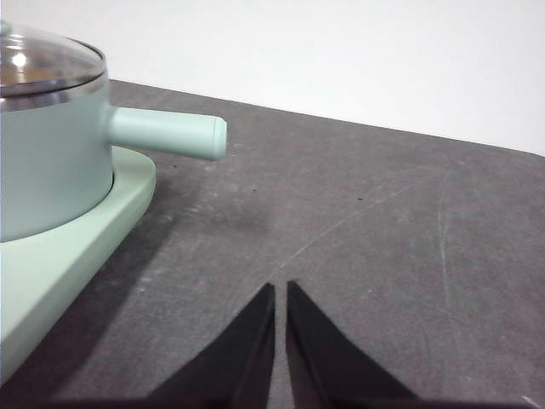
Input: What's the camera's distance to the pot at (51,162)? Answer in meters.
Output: It's 0.230 meters away.
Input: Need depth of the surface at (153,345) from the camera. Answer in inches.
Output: Close to 9.9 inches.
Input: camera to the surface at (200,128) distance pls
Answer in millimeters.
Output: Its depth is about 263 millimeters.
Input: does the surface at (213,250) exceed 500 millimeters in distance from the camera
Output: no
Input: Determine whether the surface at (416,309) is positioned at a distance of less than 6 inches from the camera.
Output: no
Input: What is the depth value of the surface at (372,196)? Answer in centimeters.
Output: It's about 47.7 centimeters away.
